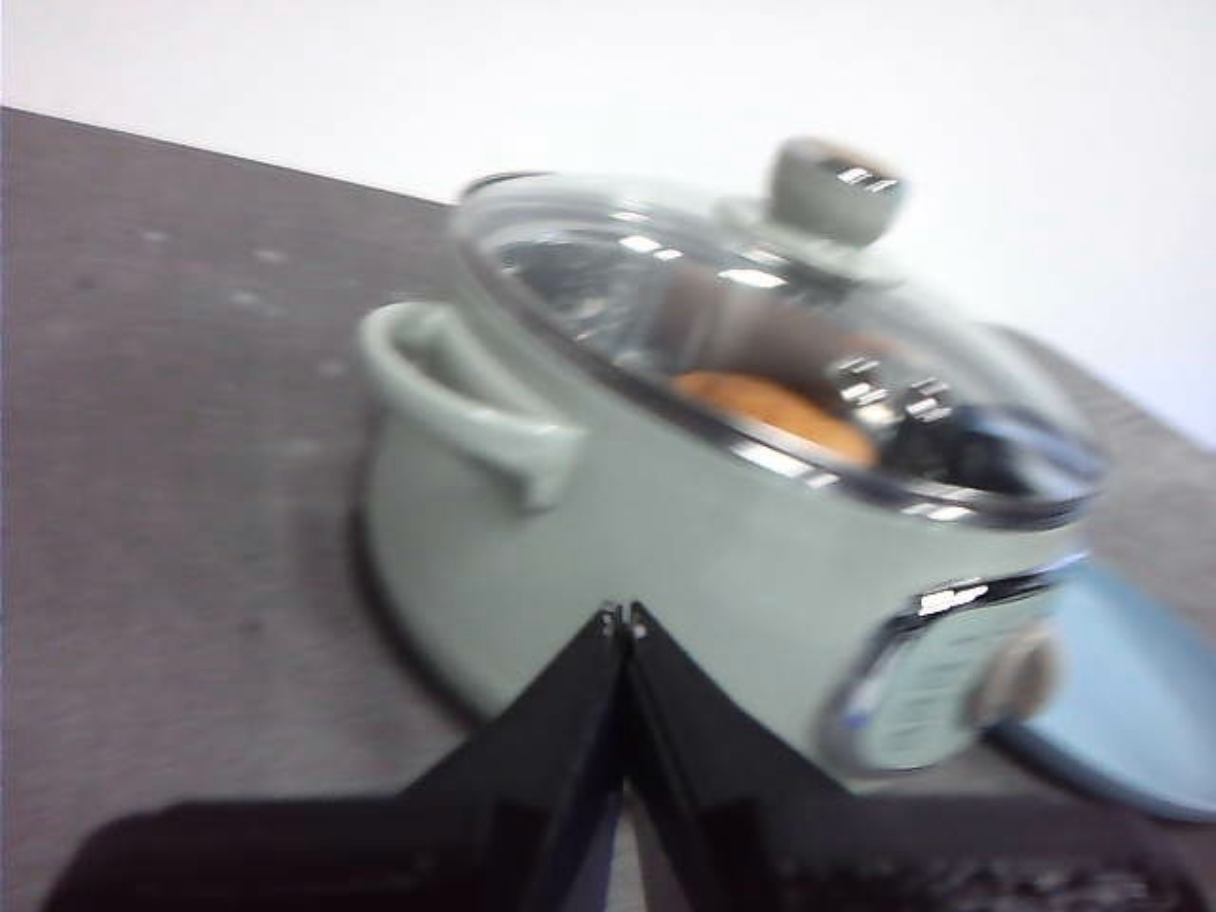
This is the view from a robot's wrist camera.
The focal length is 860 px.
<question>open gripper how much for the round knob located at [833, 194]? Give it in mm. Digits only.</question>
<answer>27</answer>
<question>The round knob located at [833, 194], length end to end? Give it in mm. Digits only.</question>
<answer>40</answer>
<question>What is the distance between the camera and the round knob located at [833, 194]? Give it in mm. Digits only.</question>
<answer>270</answer>
